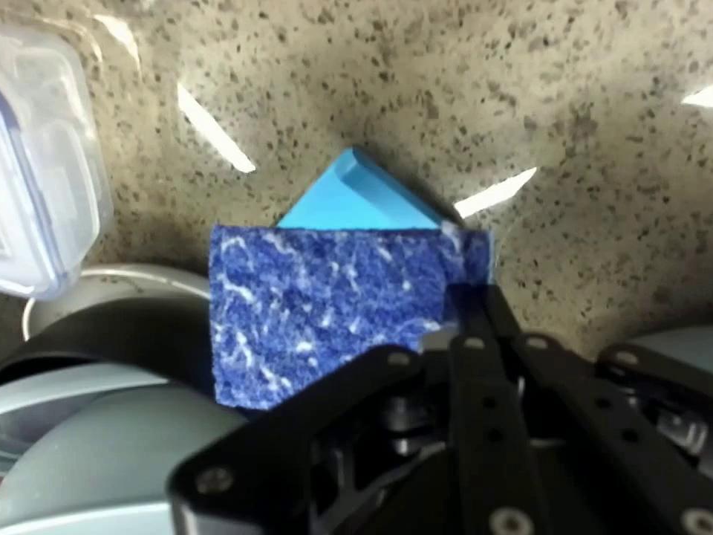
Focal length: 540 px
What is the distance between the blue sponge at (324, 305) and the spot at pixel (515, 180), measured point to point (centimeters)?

10.3 cm

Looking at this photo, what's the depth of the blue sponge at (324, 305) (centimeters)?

17.0 cm

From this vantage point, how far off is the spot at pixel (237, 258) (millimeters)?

169 mm

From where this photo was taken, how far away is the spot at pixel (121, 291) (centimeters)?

28.1 cm

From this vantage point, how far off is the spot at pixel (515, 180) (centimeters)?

22.2 cm

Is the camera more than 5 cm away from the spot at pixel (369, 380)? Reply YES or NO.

YES

